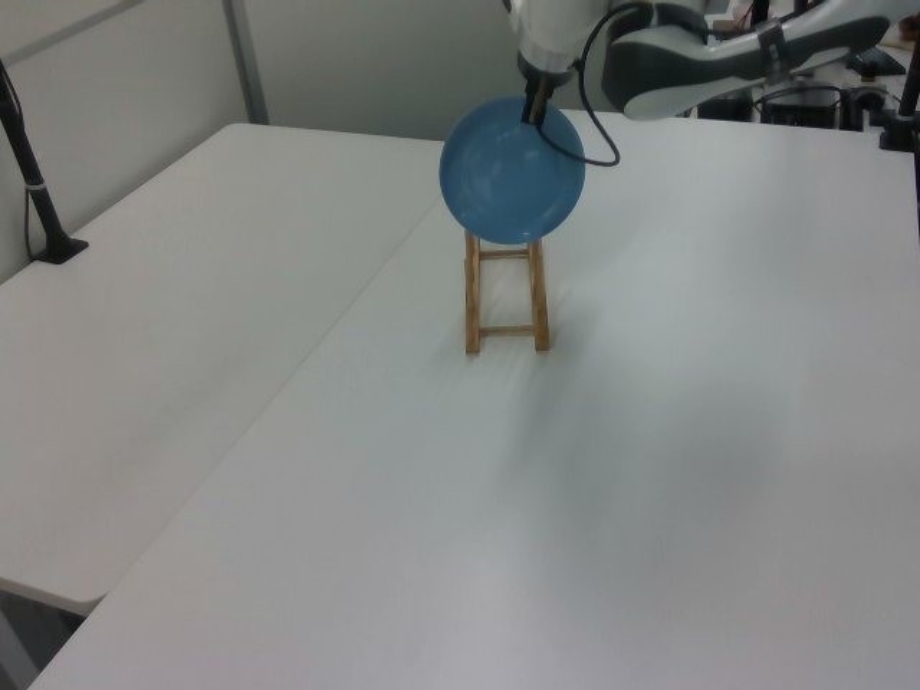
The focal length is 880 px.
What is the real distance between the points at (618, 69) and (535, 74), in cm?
17.7
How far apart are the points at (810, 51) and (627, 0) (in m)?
0.179
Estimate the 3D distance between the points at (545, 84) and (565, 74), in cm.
3.0
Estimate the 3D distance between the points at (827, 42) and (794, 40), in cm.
2.9
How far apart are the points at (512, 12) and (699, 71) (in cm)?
24.2
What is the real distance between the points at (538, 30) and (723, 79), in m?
0.202
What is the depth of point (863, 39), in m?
0.796
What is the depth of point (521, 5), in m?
0.951
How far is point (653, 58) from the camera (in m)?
0.835
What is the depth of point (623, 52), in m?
0.852
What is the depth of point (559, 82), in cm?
102.5
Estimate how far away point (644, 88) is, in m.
0.844
